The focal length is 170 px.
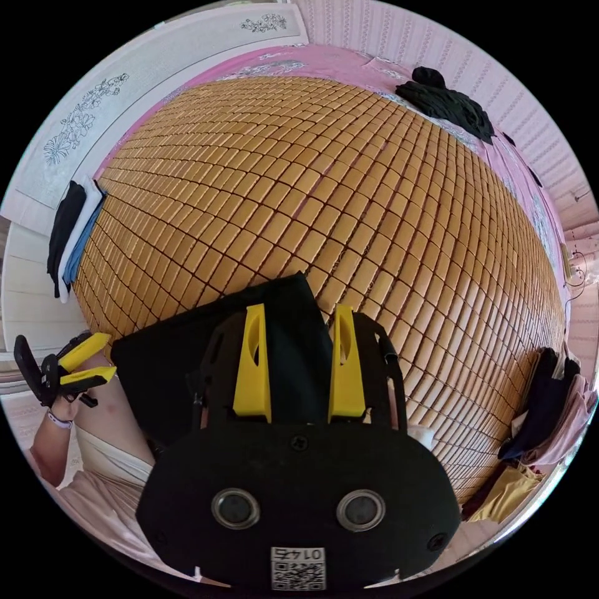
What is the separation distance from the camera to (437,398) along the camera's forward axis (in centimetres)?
15.5

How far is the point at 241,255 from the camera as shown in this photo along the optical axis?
6.48 inches

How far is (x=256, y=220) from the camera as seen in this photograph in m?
0.17

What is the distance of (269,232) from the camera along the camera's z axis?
165 millimetres

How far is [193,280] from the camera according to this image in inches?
6.49

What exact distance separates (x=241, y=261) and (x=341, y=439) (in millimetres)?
163

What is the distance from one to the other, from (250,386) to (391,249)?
0.574 ft

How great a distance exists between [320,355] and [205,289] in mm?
132

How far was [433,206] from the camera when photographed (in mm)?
162

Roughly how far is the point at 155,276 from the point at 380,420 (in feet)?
0.81

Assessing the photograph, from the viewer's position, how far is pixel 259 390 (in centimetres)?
6.4

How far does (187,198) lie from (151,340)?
18.0cm

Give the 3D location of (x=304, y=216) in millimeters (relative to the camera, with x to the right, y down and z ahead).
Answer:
(5, -90, 164)

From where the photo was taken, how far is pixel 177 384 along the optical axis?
6.34 inches

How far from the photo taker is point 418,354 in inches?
6.20

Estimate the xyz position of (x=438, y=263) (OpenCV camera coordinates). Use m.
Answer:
(0.161, -0.048, 0.160)

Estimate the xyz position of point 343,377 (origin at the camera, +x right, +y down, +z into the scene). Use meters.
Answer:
(0.019, 0.031, 0.069)

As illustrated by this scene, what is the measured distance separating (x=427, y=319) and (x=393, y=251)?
8.1 cm
